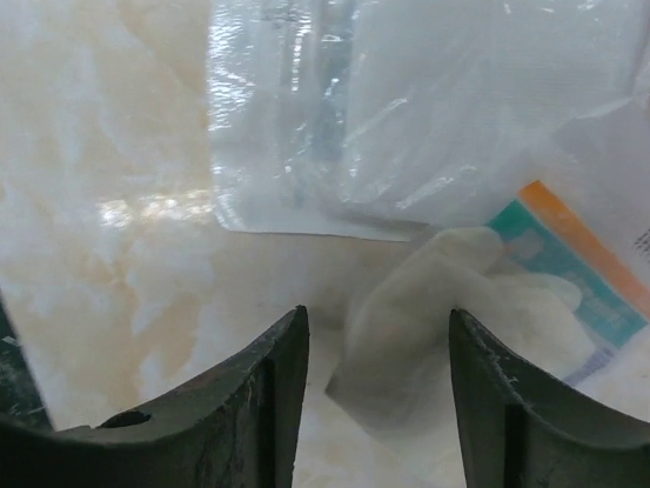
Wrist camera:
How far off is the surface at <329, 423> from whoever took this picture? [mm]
about 172 mm
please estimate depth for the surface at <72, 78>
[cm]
about 13.2 cm
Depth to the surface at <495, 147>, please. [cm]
about 12.3 cm
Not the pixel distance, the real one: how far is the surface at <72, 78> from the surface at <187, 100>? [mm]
about 27 mm
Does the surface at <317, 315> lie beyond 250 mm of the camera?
no
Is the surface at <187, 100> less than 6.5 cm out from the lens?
no
